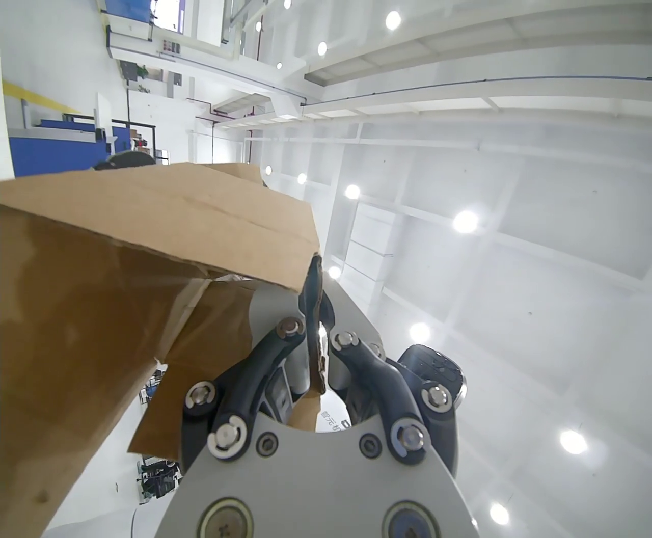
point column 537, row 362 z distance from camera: 5.86 m
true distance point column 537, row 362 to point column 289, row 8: 12.36 m
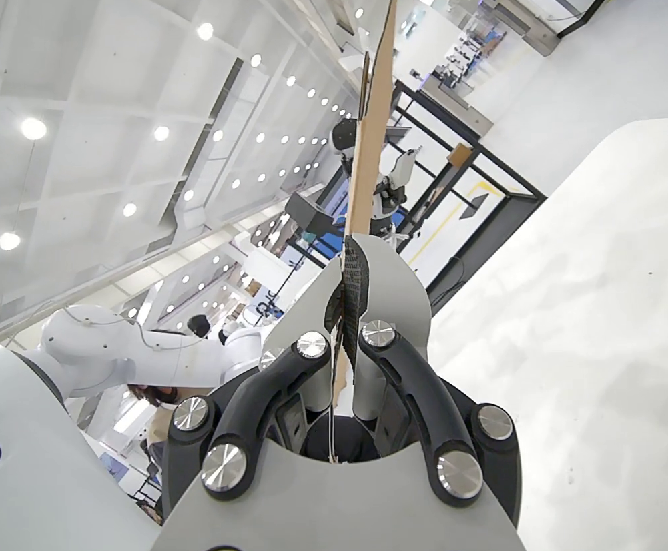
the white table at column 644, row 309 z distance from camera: 0.26 m
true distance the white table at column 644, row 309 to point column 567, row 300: 0.09 m
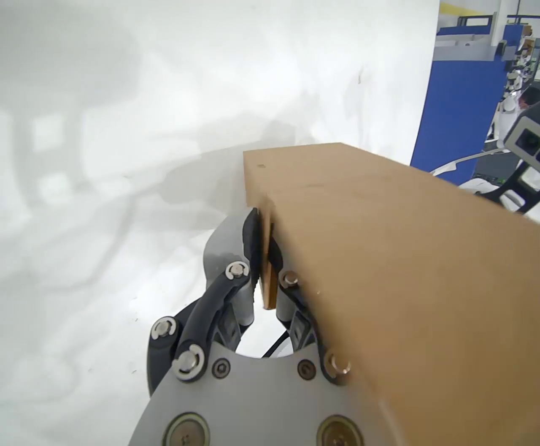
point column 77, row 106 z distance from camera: 0.09 m
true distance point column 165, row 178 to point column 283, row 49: 0.14 m
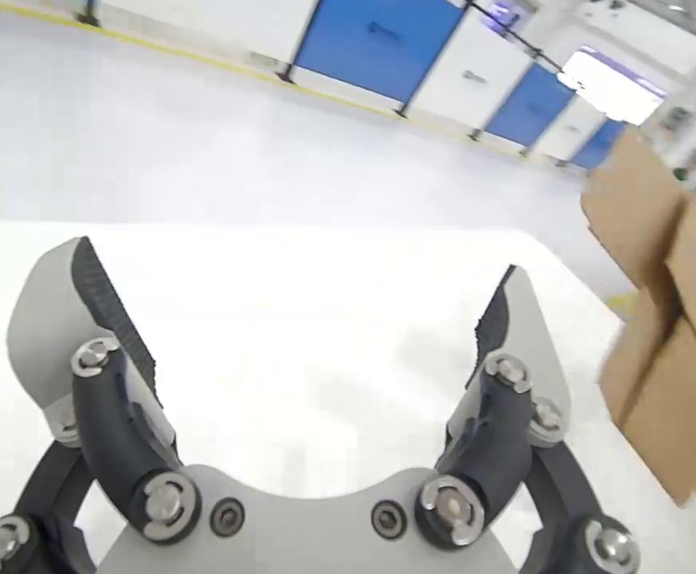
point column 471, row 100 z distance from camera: 4.12 m
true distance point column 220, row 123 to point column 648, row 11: 8.34 m
